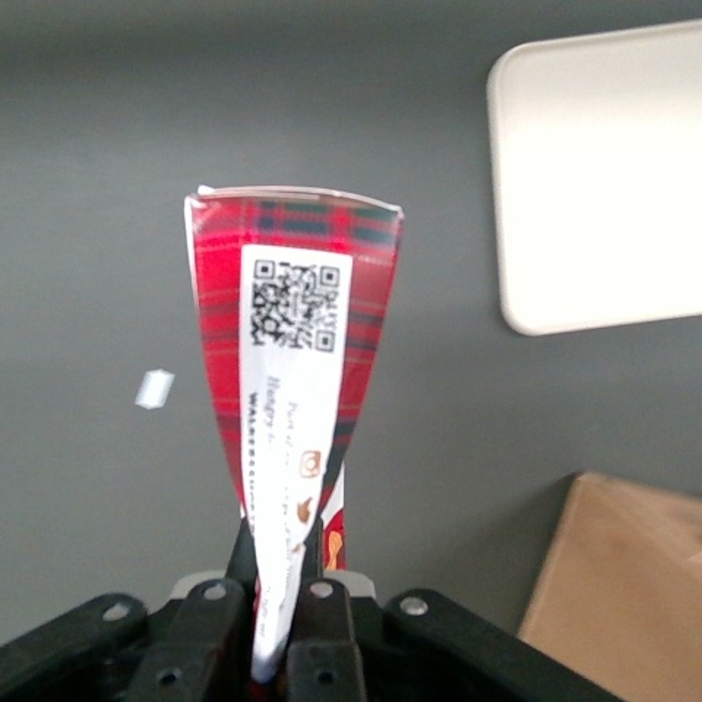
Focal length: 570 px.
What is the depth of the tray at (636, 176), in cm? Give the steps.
True size ≈ 27.1 cm
Edge pixels: (625, 31), (661, 319)
Size in pixels = √((661 − 625)² + (319 − 31)²) = 290 px
Distance = focal length × true size / size in pixels = 570 × 27.1 / 290 = 53.3 cm
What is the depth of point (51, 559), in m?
0.600
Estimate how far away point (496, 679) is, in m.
0.088
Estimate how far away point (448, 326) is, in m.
0.561
